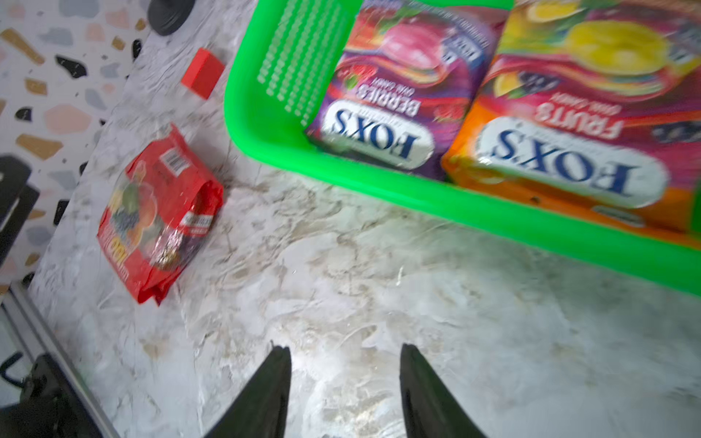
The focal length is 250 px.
how far forward must the claw go to be level with the red candy bag seen at (159, 212)
(Unit: inches)

Around 7.6 inches to go.

Compute the left/right, up/down and forward/back components of the move to the purple bag seen at (394, 98), in the hand frame. (Unit: inches)

1.5 inches to the right, 3.1 inches up and 6.1 inches forward to get there.

how far forward along the gripper's pointing direction is the orange bag seen at (583, 113) relative to the finger tips
(Unit: inches)

About 4.1 inches, forward only.

